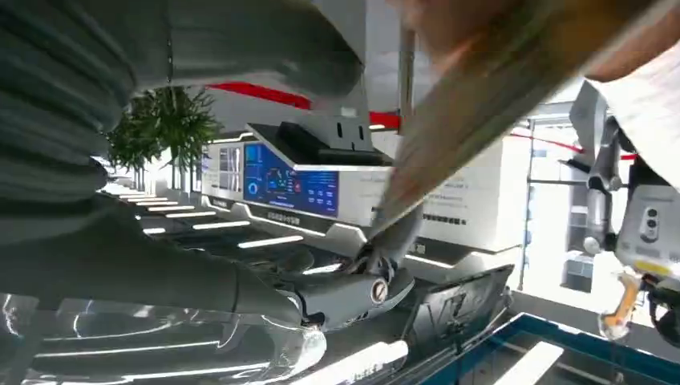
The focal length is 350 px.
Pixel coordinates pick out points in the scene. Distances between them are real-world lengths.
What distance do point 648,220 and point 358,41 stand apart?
4.264 feet

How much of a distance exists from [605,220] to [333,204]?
5560 millimetres

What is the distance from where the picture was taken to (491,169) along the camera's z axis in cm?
501.4

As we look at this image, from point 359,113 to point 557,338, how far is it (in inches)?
141.21

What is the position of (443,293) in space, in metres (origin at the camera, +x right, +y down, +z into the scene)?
(0.777, 0.748, 2.611)

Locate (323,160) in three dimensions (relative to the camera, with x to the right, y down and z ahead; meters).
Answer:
(-0.051, -0.103, 1.030)

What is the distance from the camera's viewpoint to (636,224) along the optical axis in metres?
1.371

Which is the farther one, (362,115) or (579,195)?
(579,195)

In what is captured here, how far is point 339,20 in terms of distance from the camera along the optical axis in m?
1.115

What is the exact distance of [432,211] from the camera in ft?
18.534

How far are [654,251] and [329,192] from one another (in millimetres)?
5908

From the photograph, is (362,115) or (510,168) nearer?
(362,115)

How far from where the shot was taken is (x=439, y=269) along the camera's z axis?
5523 mm

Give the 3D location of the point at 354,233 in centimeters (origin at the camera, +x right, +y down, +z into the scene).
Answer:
(27.1, 74.9, 668.0)

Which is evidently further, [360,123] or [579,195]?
[579,195]

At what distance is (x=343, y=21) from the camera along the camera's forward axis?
3.690 feet

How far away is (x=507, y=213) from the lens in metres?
5.118

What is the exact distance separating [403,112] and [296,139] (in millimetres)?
528

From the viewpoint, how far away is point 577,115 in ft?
9.759

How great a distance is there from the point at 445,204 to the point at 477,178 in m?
0.648

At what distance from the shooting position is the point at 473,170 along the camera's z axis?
5.186m
